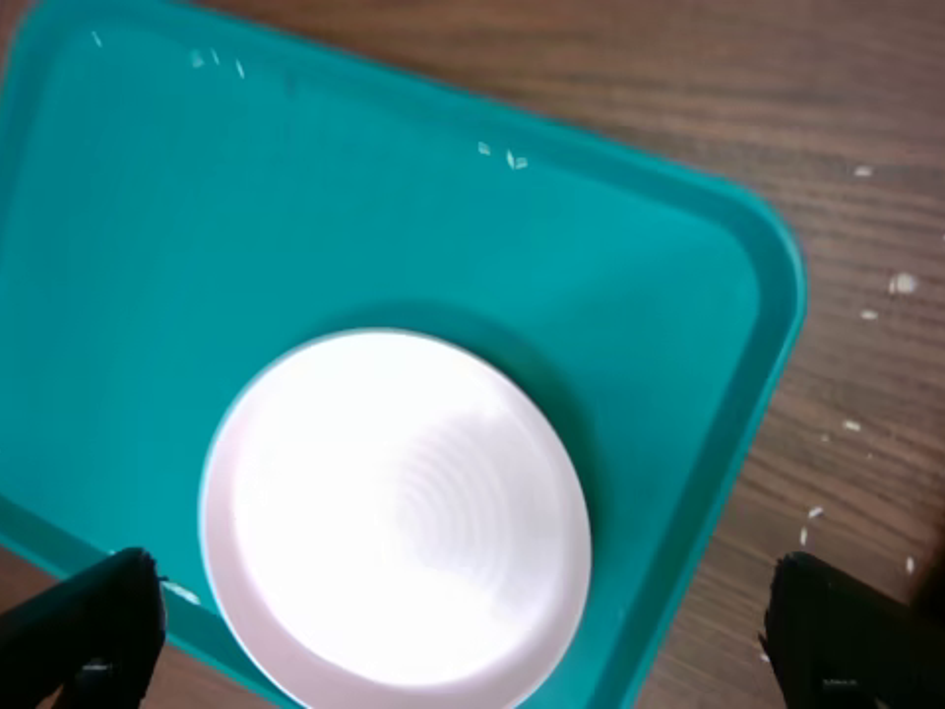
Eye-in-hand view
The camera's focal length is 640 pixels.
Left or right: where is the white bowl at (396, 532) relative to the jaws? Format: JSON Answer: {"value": "left"}
